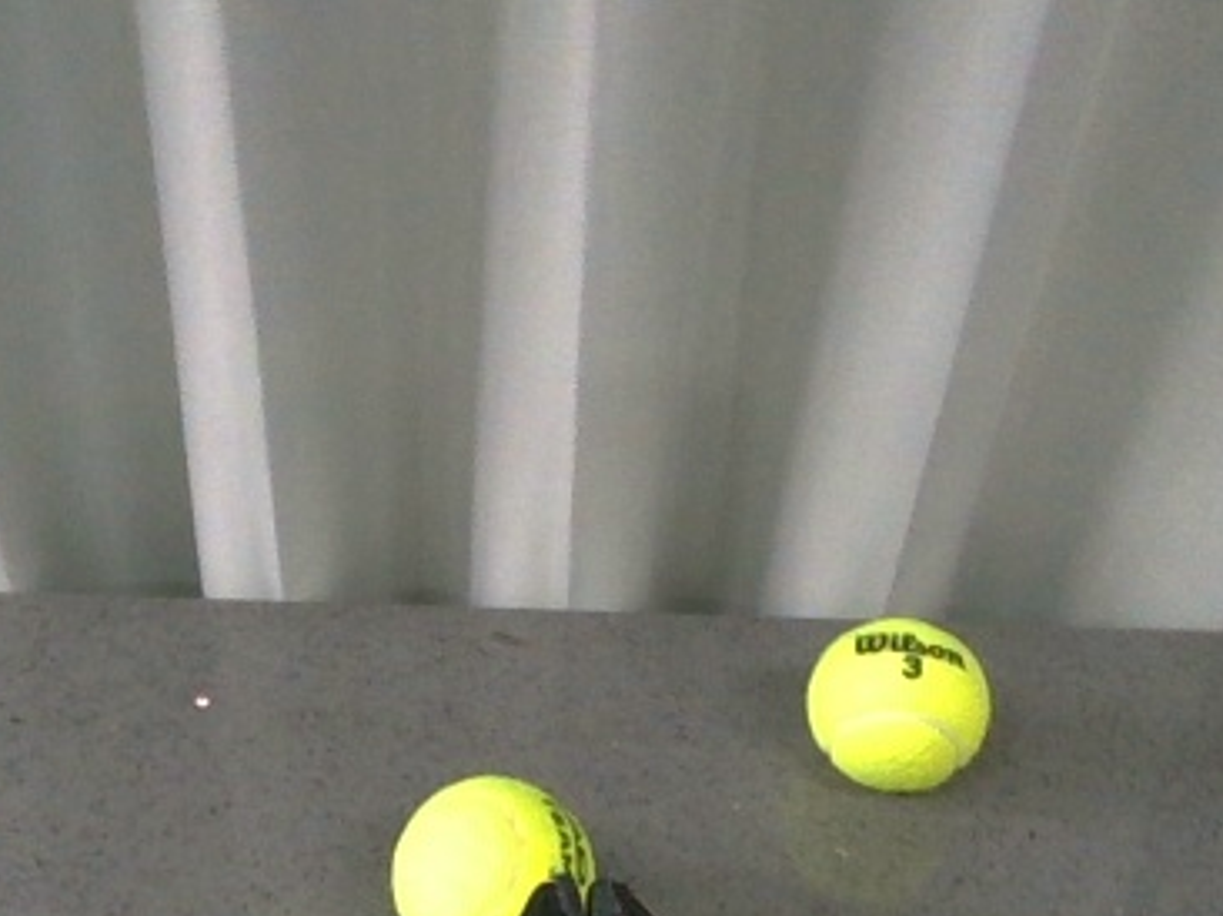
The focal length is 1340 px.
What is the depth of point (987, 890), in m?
0.50
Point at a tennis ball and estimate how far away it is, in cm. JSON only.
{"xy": [897, 697], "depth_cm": 50.3}
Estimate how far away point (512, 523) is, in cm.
62.4
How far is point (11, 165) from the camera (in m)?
0.55
